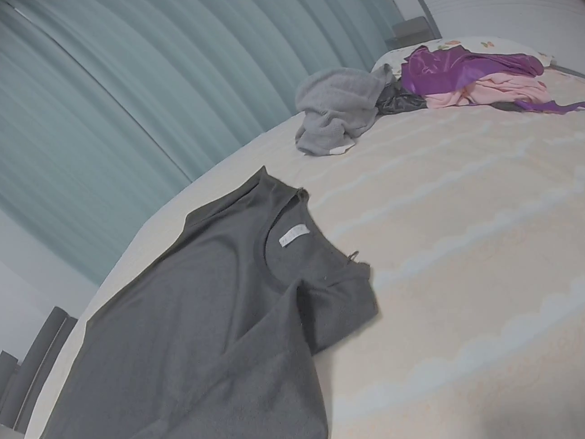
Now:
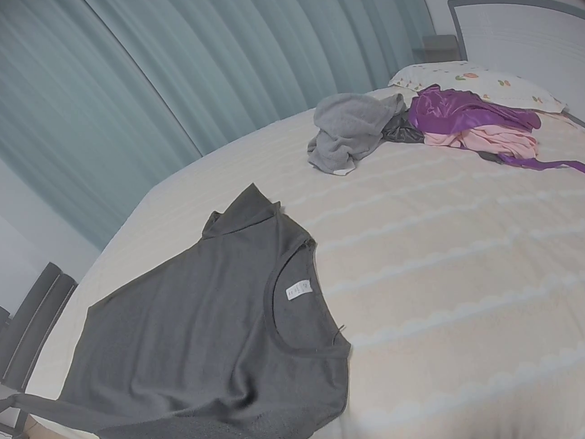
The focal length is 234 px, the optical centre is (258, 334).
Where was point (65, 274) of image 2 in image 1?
[71, 317]
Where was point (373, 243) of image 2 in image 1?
[408, 212]
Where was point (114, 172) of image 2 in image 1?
[108, 211]
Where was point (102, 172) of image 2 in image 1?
[97, 211]
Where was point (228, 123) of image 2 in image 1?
[214, 147]
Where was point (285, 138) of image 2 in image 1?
[271, 142]
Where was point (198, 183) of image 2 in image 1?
[185, 204]
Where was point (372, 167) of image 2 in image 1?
[375, 138]
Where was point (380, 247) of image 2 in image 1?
[420, 214]
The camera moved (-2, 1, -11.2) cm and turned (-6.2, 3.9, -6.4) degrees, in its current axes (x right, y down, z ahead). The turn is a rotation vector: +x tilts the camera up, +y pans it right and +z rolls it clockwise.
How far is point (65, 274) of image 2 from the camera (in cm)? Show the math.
Same point in image 1: (71, 317)
Lens distortion: too large to triangulate
Depth ≈ 187.2 cm
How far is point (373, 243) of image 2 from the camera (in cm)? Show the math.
Same point in image 1: (408, 212)
Lens distortion: too large to triangulate
Depth ≈ 27.4 cm
